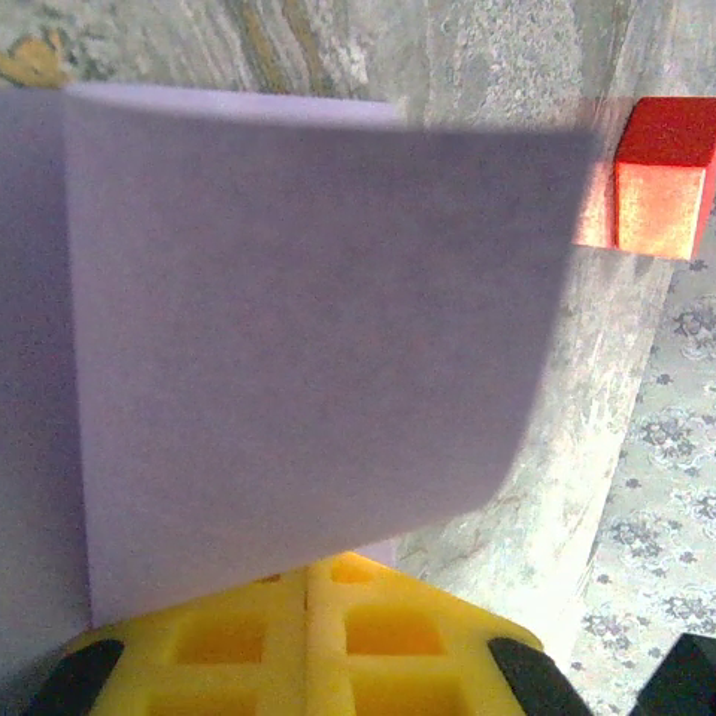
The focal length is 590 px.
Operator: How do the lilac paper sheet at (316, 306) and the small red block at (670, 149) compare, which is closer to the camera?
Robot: the lilac paper sheet
